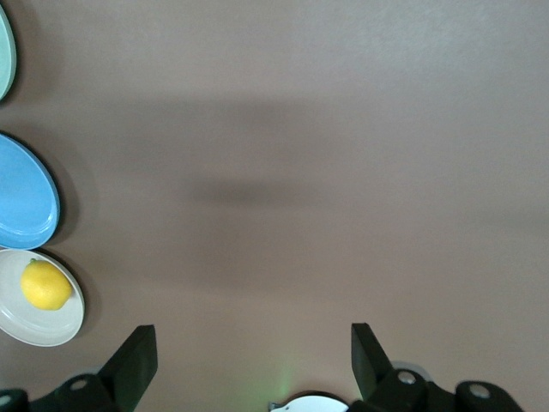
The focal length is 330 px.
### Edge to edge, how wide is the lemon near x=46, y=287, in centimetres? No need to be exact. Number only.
8

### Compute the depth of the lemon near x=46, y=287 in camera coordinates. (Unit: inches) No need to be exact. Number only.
21

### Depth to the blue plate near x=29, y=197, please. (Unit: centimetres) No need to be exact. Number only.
52

